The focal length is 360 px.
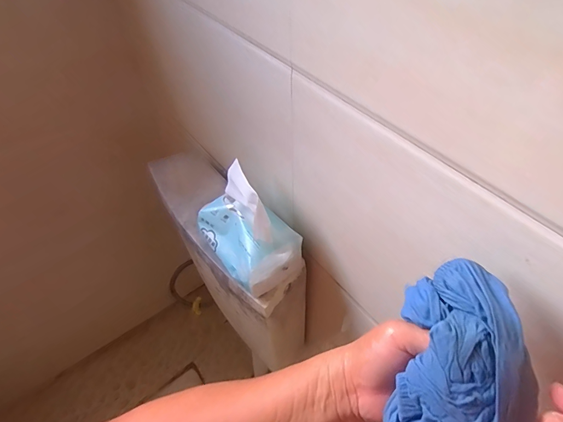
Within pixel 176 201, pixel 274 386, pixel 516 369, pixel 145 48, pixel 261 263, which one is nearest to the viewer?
pixel 516 369

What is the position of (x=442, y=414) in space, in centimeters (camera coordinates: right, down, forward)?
(10.2, 12.9, 22.3)

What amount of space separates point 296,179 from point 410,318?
28.9cm

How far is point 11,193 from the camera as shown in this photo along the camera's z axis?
0.95 metres

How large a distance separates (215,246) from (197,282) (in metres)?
0.58

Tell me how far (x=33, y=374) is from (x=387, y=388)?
4.608 feet

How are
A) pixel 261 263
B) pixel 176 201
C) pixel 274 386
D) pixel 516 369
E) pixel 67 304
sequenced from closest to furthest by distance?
pixel 516 369
pixel 274 386
pixel 261 263
pixel 176 201
pixel 67 304

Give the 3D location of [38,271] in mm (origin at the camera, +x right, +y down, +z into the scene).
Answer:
(-713, 180, 1136)

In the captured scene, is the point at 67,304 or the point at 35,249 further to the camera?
the point at 67,304

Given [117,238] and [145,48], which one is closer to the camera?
[145,48]

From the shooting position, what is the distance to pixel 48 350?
1.28m

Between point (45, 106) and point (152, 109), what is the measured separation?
236 millimetres

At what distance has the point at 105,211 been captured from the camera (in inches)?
46.92

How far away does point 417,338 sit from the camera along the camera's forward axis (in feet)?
0.82

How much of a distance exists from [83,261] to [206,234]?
88.8 centimetres

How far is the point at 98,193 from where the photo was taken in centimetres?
114.1

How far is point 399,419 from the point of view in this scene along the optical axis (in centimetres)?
24.2

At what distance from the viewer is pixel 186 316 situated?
1441 mm

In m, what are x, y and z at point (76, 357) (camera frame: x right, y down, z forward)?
(-0.710, 0.514, 1.340)

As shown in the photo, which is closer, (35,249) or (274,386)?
(274,386)

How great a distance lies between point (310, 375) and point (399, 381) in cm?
7.6

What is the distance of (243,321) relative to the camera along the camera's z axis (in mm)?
678

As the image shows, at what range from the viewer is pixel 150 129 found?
108.6 centimetres
